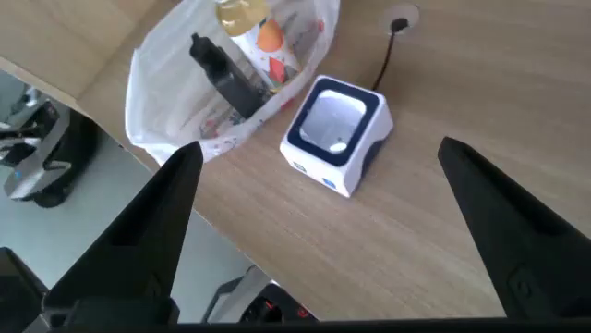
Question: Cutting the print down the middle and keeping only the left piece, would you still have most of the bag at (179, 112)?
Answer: Yes

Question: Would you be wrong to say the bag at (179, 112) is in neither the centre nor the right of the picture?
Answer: No

